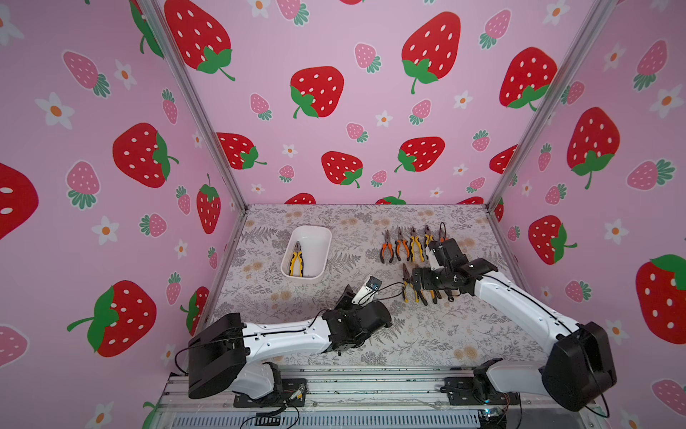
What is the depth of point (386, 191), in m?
1.21
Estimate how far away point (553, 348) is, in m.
0.42
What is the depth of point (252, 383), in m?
0.56
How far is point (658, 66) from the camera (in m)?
0.57
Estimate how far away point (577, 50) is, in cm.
76.3
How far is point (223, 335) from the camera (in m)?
0.44
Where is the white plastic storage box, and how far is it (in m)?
(315, 241), 1.091 m
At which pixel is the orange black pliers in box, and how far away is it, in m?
(397, 243), 1.088 m
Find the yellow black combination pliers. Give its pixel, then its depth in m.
(298, 253), 1.047 m
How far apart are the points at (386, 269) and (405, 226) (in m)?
0.25
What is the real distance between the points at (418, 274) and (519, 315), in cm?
31.7
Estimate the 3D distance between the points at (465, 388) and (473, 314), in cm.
24.8
